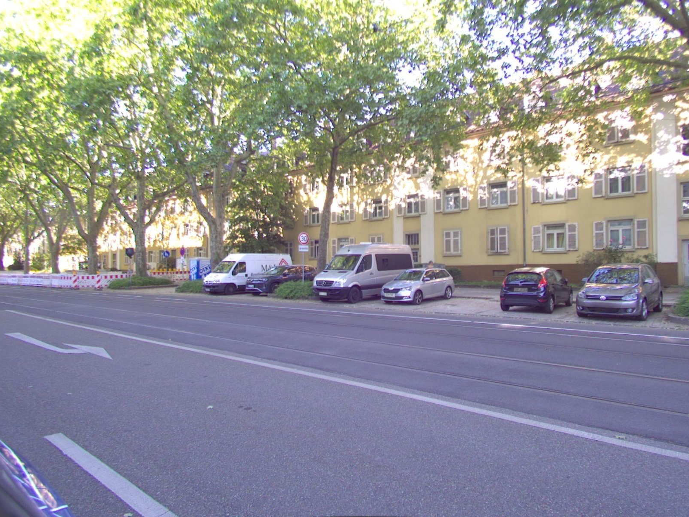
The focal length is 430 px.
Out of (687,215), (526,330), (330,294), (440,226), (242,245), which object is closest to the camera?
(526,330)

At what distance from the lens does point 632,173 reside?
74.7 ft

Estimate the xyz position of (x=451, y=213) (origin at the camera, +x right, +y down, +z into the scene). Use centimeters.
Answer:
(754, -305, 2991)

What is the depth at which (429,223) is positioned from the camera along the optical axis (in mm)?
30970

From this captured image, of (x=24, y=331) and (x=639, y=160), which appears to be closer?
(x=24, y=331)

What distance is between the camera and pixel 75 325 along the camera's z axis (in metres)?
12.0

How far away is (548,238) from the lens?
85.5 feet

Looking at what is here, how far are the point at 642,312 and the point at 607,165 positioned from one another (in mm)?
15457

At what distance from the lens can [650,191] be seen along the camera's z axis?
2216 cm

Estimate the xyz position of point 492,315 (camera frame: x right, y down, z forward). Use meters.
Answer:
(4.82, 1.81, 13.76)

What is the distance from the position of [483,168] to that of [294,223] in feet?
61.8

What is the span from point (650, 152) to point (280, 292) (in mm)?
20785

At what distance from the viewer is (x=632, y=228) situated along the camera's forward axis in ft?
75.0

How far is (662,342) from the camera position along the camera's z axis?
7.59 m

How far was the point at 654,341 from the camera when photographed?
24.9 feet

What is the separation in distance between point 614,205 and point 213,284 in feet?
75.0

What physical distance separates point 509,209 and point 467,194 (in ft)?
10.3

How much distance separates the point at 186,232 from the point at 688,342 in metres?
52.7

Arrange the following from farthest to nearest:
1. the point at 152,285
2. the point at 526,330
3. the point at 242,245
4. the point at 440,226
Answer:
the point at 242,245, the point at 152,285, the point at 440,226, the point at 526,330

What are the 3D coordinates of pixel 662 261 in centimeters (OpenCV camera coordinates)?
(1662, 15, 2165)

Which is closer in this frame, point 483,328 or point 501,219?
point 483,328

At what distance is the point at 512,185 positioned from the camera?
27013 millimetres

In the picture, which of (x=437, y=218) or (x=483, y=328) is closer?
(x=483, y=328)
